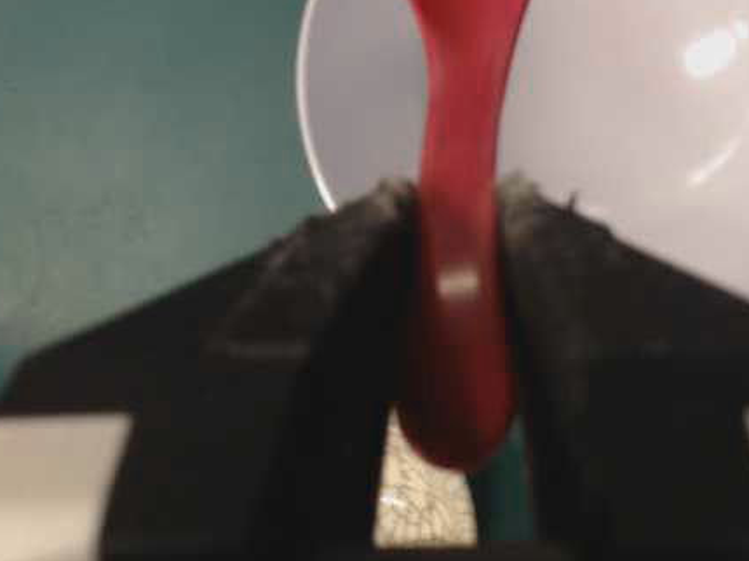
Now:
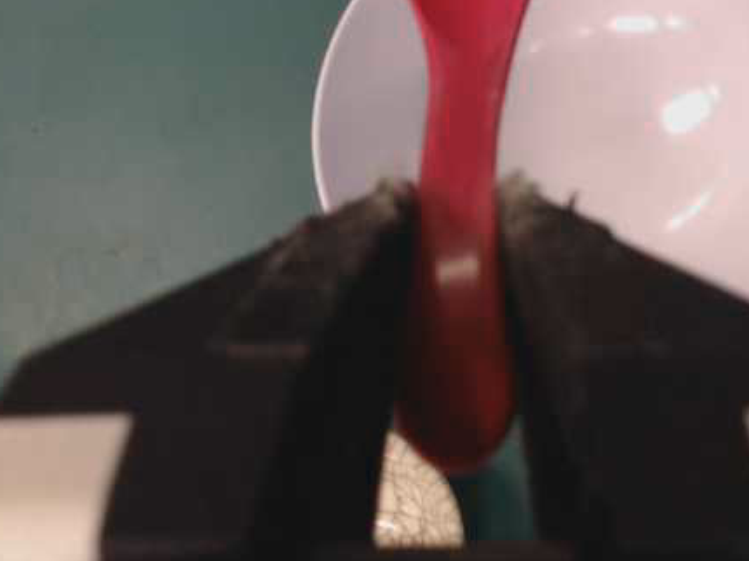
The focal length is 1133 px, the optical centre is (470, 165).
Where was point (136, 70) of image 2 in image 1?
[113, 16]
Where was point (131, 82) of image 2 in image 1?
[108, 30]
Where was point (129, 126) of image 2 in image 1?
[107, 77]
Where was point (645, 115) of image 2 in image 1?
[664, 57]
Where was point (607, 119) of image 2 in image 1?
[622, 61]
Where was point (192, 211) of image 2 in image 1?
[177, 169]
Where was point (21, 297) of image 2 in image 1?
[0, 263]
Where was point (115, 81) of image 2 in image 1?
[91, 28]
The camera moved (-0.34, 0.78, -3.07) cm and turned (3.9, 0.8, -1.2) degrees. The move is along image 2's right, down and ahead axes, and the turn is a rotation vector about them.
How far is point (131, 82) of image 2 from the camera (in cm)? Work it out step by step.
Same point in image 1: (108, 30)
Lens distortion: small
Without the rotation = (108, 30) rotated by (-3.9, -0.8, 1.2) degrees = (95, 100)
Disparity in x = 95 - 131 = -36 px
Pixels from centre = 95 - 470 = -375 px
Depth = (focal length × move right - pixels from centre × move ahead) / disparity = (1133 × (-0.34) - (-375) × (-3.07)) / (-36) = (-385.22 - 1151.25) / (-36) = -1536.47 / (-36) = 42.7 cm
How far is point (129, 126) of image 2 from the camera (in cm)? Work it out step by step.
Same point in image 1: (107, 77)
Lens distortion: small
Without the rotation = (107, 77) rotated by (-3.9, -0.8, 1.2) degrees = (92, 146)
Disparity in x = 92 - 129 = -37 px
Pixels from centre = 92 - 470 = -378 px
Depth = (focal length × move right - pixels from centre × move ahead) / disparity = (1133 × (-0.34) - (-378) × (-3.07)) / (-37) = (-385.22 - 1160.46) / (-37) = -1545.68 / (-37) = 41.8 cm
